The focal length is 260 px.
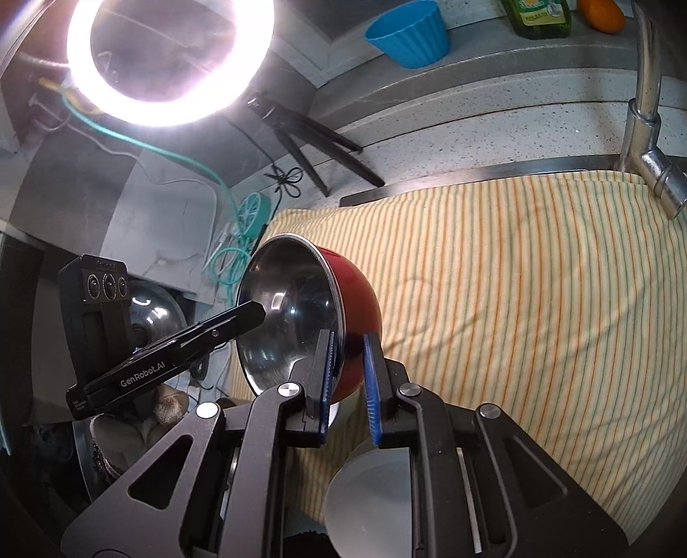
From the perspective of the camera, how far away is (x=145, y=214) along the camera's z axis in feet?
1.58

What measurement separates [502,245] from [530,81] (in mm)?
226

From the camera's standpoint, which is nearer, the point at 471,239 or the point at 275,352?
the point at 275,352

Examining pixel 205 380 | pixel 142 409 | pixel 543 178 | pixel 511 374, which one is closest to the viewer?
pixel 142 409

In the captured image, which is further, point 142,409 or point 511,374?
point 511,374

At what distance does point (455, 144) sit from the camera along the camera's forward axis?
29.8 centimetres

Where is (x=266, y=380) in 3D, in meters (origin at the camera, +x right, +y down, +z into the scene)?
(-0.053, 0.074, 0.164)

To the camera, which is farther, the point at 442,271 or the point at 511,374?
the point at 442,271

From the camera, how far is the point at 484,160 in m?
0.26

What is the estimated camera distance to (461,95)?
0.26m

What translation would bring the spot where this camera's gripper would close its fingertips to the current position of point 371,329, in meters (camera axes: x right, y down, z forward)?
(0.013, -0.008, 0.002)

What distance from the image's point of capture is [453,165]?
0.29 meters

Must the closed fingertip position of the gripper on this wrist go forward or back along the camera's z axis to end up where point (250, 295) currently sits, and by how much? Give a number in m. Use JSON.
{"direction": "forward", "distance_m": 0.054}

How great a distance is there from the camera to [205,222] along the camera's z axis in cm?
60.5

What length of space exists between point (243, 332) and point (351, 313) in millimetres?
90

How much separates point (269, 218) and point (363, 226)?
0.30 metres

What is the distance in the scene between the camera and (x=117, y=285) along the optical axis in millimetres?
168

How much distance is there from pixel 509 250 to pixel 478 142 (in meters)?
0.17

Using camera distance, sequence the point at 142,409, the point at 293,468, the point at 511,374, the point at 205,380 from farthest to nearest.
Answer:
the point at 205,380 → the point at 293,468 → the point at 511,374 → the point at 142,409

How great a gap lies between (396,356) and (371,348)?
0.14m

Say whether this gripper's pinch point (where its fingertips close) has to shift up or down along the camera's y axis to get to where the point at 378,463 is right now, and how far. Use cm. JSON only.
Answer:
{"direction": "down", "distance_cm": 11.4}

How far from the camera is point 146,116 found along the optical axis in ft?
0.72

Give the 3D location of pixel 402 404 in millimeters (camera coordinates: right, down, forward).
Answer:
(18, 41, 74)

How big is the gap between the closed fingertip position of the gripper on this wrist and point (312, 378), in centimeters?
4.6

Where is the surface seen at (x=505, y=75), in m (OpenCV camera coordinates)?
(0.194, -0.237, 0.207)

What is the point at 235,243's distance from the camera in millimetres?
541
